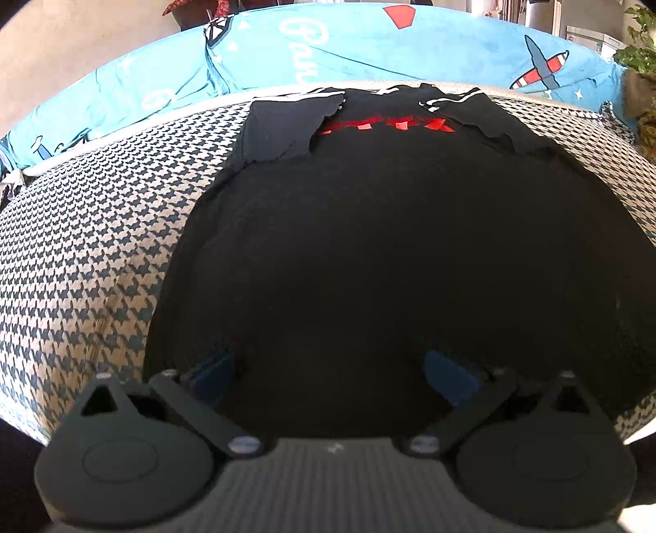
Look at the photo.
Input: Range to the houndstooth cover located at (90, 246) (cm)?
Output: 24 cm.
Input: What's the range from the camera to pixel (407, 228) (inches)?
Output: It's about 8 in away.
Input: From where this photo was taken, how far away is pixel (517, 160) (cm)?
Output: Pixel (517, 160) sits about 27 cm away.
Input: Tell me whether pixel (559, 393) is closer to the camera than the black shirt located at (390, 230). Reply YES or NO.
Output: YES
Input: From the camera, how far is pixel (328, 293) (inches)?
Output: It's 7 in away.
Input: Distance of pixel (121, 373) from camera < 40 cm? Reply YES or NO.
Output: YES
